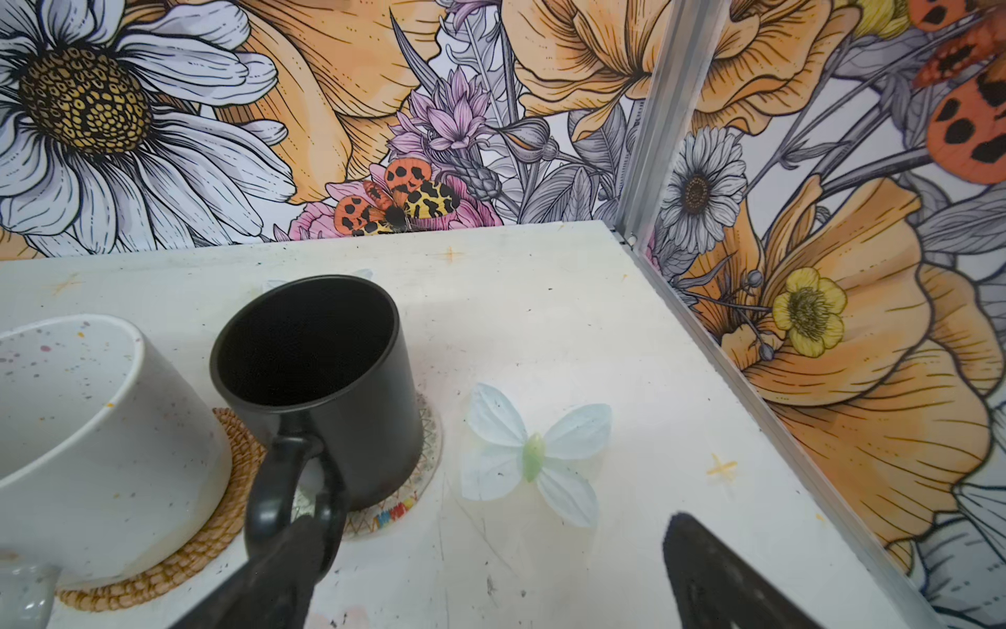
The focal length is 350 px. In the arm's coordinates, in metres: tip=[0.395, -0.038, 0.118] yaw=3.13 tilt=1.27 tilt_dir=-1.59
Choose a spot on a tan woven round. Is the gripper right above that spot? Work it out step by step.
Tan woven round: pixel (141, 588)
Spot straight below the gripper: (486, 621)
Gap right in the picture ≈ -0.172 m
Gap up in the picture ≈ 0.012 m
Picture right, in the arm's axes = (cos(yaw), sin(yaw)) = (cos(3.13), sin(3.13)) = (-1.000, 0.012)
Picture up, in the arm's axes = (-sin(yaw), cos(yaw)) = (-0.012, -1.000)
Move = gap right × picture right + gap up × picture up = -0.172 × (-1.000, 0.012) + 0.012 × (-0.012, -1.000) = (0.172, -0.014) m
New position = tip + move = (0.395, -0.038) + (0.172, -0.014) = (0.567, -0.052) m
Distance to move = √(0.172² + (-0.014)²) = 0.173 m
Lined up (within 0.02 m)? 0.173 ≥ 0.02, so no
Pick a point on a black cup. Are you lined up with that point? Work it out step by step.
Black cup: pixel (309, 359)
Spot straight below the gripper: (486, 621)
Gap right in the picture ≈ -0.104 m
Gap up in the picture ≈ 0.106 m
Picture right, in the arm's axes = (cos(yaw), sin(yaw)) = (cos(3.13), sin(3.13)) = (-1.000, 0.012)
Picture up, in the arm's axes = (-sin(yaw), cos(yaw)) = (-0.012, -1.000)
Move = gap right × picture right + gap up × picture up = -0.104 × (-1.000, 0.012) + 0.106 × (-0.012, -1.000) = (0.103, -0.107) m
New position = tip + move = (0.395, -0.038) + (0.103, -0.107) = (0.498, -0.145) m
Distance to move = √(0.103² + (-0.107)²) = 0.149 m
Lined up (within 0.02 m)? 0.149 ≥ 0.02, so no
